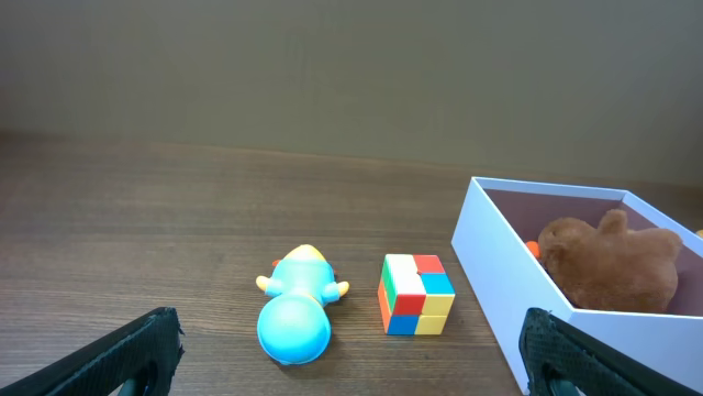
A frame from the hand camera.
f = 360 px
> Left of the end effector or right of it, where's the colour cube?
right
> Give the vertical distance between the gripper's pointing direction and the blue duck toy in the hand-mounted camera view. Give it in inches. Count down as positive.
4.6
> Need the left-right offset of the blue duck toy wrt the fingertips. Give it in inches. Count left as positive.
1.6
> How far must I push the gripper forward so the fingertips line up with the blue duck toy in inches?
4.4
